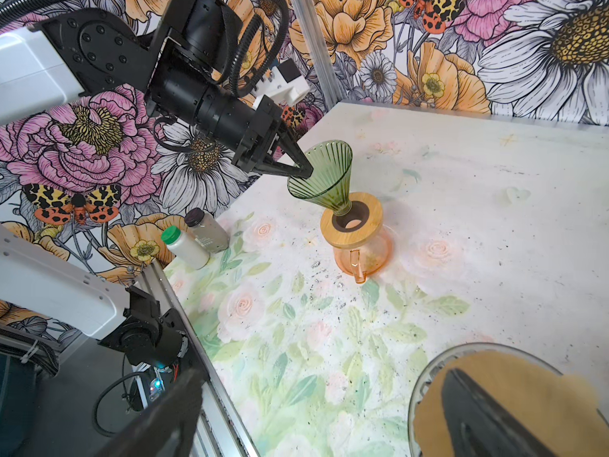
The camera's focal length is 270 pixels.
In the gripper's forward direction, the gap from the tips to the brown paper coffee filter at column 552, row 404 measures 3.8cm.
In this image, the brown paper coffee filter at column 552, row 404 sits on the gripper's right.
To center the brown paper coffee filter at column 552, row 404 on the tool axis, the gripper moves 14.1cm to the right and 7.4cm down.
